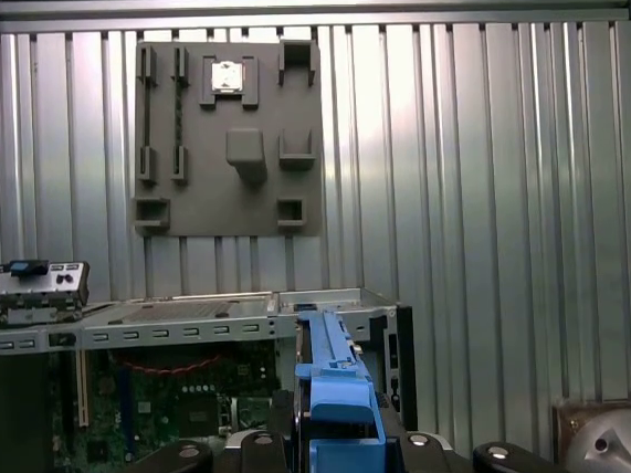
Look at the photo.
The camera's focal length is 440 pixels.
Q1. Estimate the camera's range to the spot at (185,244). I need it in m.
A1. approximately 0.486 m

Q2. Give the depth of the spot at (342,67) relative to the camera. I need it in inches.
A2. approximately 20.0 in

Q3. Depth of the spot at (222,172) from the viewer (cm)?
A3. approximately 48.4 cm

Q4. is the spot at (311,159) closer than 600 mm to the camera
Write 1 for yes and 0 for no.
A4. 1

